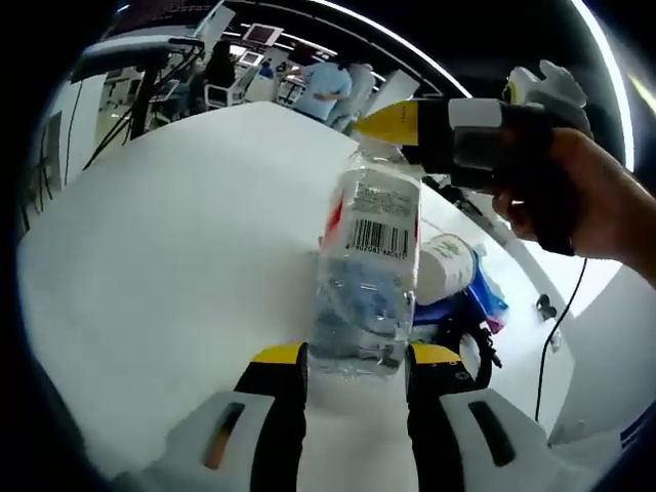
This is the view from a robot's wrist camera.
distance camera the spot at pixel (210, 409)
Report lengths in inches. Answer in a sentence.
The camera sees the spot at pixel (210, 409) at a depth of 1.8 in.
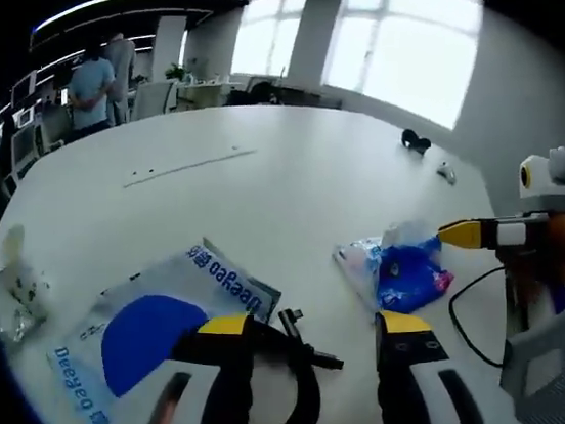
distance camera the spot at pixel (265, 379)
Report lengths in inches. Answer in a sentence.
The camera sees the spot at pixel (265, 379) at a depth of 4.8 in.
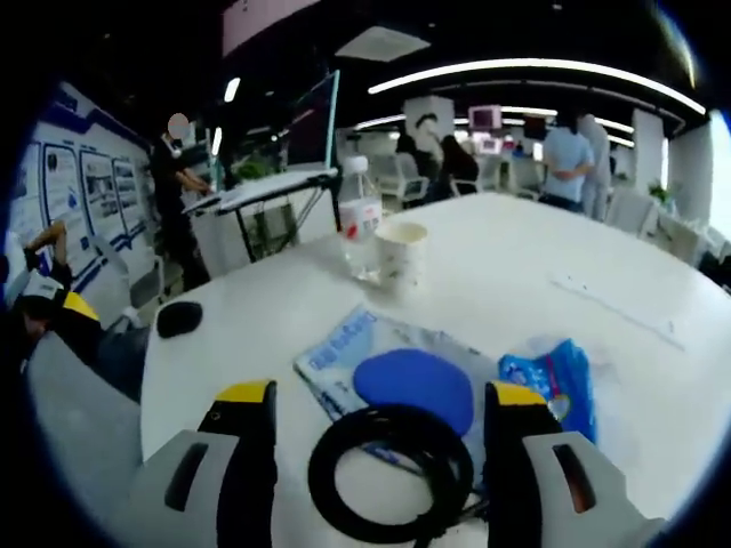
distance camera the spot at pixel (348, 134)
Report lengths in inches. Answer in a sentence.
The camera sees the spot at pixel (348, 134) at a depth of 181.7 in.
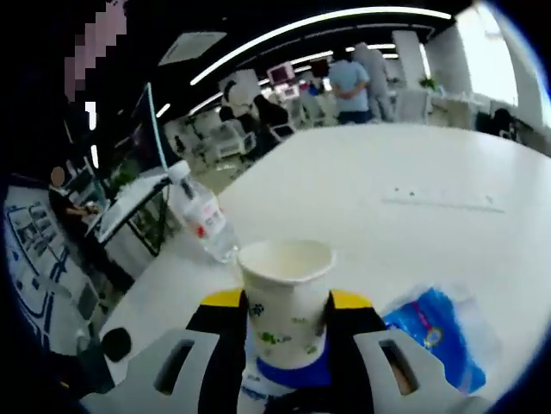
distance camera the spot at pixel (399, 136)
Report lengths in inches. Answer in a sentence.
The camera sees the spot at pixel (399, 136) at a depth of 20.9 in.
